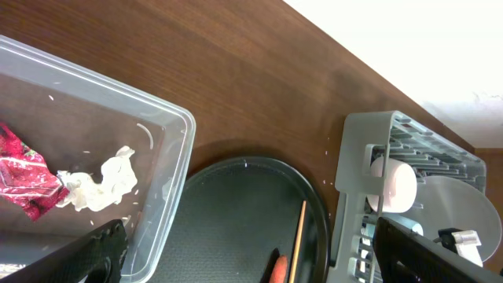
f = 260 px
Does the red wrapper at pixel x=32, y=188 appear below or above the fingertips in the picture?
above
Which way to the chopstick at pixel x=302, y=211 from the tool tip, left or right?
right
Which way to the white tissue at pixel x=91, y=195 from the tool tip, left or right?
left
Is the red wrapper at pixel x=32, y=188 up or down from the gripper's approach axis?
down
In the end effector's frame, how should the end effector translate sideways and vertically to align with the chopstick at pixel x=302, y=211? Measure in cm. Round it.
10 right / 26 down
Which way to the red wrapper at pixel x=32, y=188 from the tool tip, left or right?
left
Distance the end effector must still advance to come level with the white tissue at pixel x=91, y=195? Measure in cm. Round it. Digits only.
16
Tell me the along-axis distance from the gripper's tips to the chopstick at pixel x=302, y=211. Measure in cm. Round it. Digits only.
31
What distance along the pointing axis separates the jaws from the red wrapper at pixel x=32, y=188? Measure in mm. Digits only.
149
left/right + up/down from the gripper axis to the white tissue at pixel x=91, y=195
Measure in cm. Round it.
18 left / 11 down
